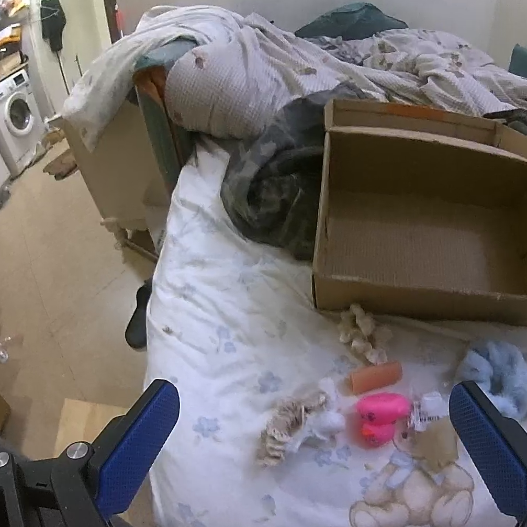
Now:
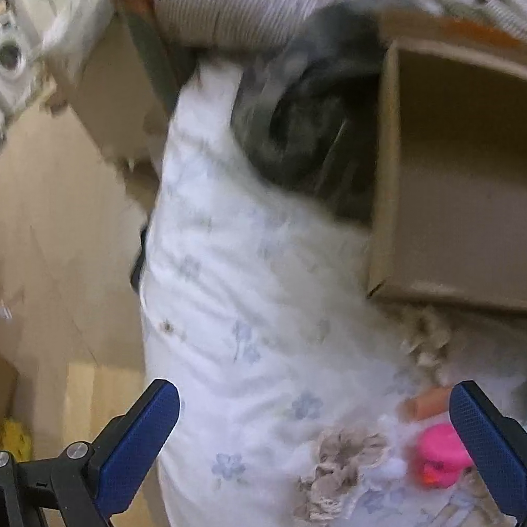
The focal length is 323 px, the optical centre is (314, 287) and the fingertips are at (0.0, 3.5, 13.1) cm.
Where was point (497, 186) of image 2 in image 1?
[423, 223]
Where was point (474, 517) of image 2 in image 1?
[416, 476]
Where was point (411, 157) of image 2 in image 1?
[349, 207]
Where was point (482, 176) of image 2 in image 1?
[407, 218]
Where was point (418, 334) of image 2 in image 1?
[351, 328]
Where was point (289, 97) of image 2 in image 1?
[262, 173]
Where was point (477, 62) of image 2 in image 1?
[401, 135]
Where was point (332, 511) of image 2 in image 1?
[283, 441]
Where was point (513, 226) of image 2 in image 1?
[434, 252]
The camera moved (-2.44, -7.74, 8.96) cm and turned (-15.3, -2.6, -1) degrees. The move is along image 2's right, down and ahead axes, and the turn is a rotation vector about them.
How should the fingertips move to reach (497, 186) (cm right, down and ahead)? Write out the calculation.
In image 1: (423, 223)
Lens distortion: too large to triangulate
Depth by eye ≈ 26.8 cm
Right of the camera ≈ 18.0 cm
Down from the camera ≈ -9.9 cm
Offset = (right, down, depth) - fingertips = (18.0, -9.9, 26.8) - (0.0, 3.5, 13.1) = (18.0, -13.4, 13.7) cm
If I closed now, would that point be between the fingertips? no
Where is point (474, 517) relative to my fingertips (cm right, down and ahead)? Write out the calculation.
In image 1: (416, 476)
Lens distortion: too large to triangulate
Depth by eye ≈ 17.7 cm
Right of the camera ≈ 12.3 cm
Down from the camera ≈ 17.6 cm
Offset = (right, down, depth) - fingertips = (12.3, 17.6, 17.7) - (0.0, 3.5, 13.1) = (12.3, 14.1, 4.6) cm
If I closed now, would that point be between the fingertips? no
